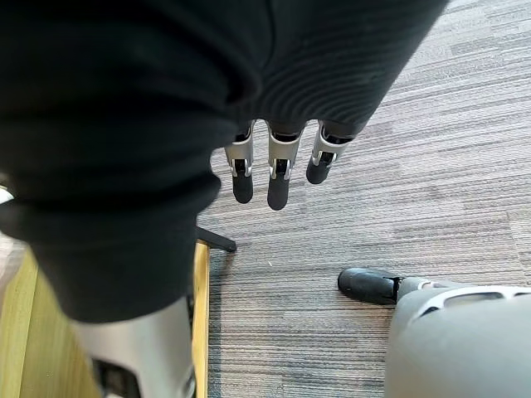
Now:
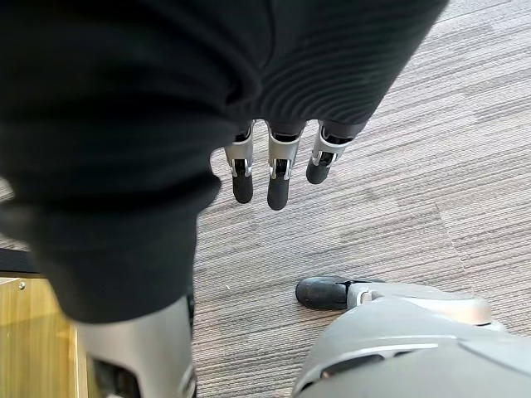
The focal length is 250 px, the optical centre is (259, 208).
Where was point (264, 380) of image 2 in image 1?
[293, 356]
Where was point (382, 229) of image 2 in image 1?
[441, 230]
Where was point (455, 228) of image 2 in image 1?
[523, 240]
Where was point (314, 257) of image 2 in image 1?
[362, 248]
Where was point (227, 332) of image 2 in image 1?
[264, 306]
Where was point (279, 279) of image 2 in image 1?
[322, 264]
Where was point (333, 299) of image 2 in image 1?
[378, 293]
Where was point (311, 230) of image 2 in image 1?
[363, 221]
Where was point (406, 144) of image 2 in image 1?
[483, 144]
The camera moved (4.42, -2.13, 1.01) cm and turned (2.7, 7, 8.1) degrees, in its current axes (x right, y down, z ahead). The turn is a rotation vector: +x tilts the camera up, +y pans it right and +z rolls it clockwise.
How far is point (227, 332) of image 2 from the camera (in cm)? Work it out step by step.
Same point in image 1: (264, 306)
Lens distortion: small
With the camera's turn undone = (264, 306) rotated by (-2.7, -7, -8.1) degrees = (248, 320)
Disparity in x = 248 - 227 = 21 px
Pixels from centre = 248 - 259 = -11 px
Depth = (focal length × move right - pixels from centre × move ahead) / disparity = (250 × 4.42 - (-11) × 1.01) / 21 = (1105 - (-11.11)) / 21 = 1116.11 / 21 = 53.1 cm
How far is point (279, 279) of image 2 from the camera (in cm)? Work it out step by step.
Same point in image 1: (322, 264)
Lens distortion: small
With the camera's turn undone = (322, 264) rotated by (-2.7, -7, -8.1) degrees = (299, 268)
Disparity in x = 299 - 279 = 20 px
Pixels from centre = 299 - 259 = 40 px
Depth = (focal length × move right - pixels from centre × move ahead) / disparity = (250 × 4.42 - 40 × 1.01) / 20 = (1105 - 40.4) / 20 = 1064.6 / 20 = 53.2 cm
